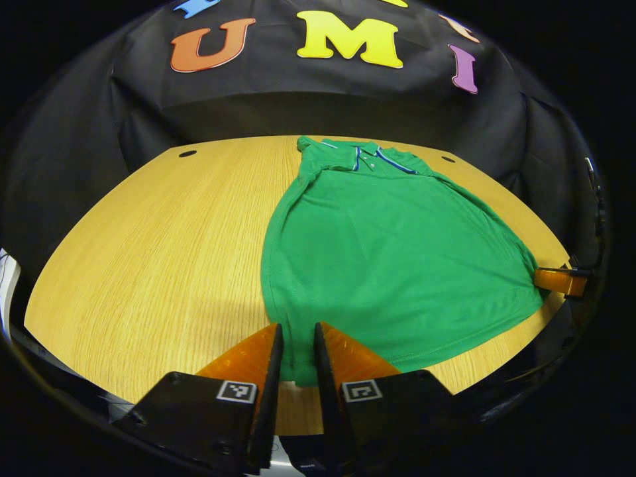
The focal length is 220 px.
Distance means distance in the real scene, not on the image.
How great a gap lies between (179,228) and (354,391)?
25.5cm

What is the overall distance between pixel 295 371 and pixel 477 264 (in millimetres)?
236

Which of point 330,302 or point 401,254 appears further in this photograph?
point 401,254

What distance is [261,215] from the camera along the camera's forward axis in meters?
0.248

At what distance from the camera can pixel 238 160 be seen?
40.4 cm

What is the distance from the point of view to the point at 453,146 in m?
0.620

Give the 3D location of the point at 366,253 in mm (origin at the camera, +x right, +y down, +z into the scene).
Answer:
(49, 17, 211)

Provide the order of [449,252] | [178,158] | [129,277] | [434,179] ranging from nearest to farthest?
[129,277] → [449,252] → [434,179] → [178,158]

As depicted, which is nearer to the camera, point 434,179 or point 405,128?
point 434,179

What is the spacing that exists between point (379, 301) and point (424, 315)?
0.045m

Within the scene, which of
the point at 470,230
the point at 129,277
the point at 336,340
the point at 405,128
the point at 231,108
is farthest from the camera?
the point at 405,128

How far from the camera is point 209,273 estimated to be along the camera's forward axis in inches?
6.80

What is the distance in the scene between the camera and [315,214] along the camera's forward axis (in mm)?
256

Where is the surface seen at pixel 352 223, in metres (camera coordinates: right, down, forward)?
(0.041, -0.020, 0.247)

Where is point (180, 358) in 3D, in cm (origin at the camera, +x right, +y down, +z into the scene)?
(-9.9, 10.0, 10.7)

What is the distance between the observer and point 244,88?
0.452 metres

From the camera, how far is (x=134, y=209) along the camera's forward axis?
0.813ft

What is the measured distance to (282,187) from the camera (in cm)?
30.6

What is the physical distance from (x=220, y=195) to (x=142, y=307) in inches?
8.27

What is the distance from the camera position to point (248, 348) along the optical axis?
100mm

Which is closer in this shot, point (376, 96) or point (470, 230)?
point (470, 230)

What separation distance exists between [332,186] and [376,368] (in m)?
0.283

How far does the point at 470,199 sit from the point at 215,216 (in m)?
0.433
